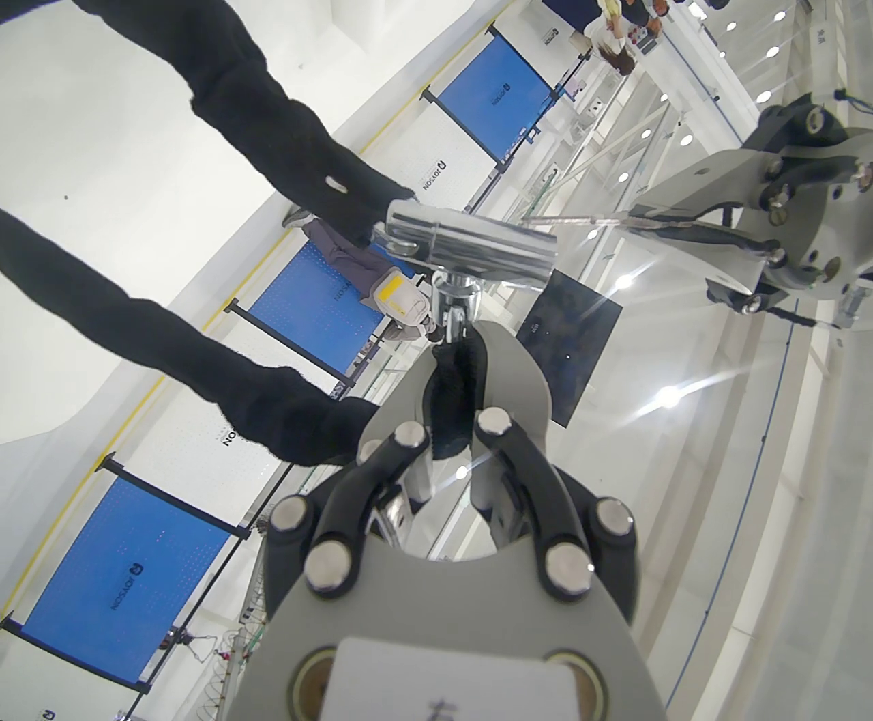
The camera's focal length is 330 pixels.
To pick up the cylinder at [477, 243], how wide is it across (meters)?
Somewhere near 0.016 m.
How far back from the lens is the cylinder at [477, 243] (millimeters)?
Roughly 93 mm.
